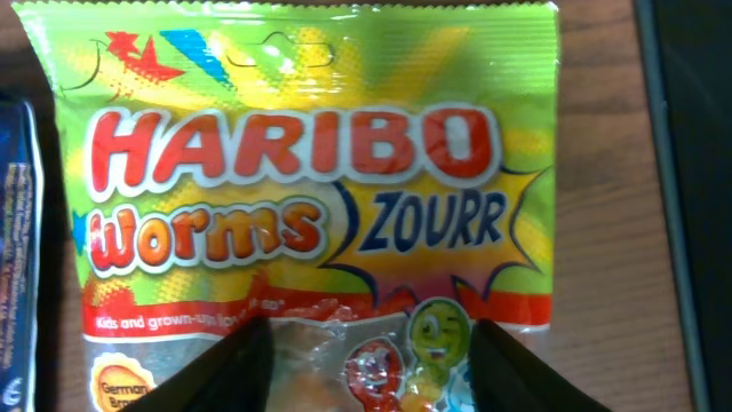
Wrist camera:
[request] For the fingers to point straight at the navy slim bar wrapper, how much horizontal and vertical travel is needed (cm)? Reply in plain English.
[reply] The move is 9.4 centimeters to the left and 3.7 centimeters up.
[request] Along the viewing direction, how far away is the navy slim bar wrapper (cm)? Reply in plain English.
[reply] That's 10.0 centimeters.
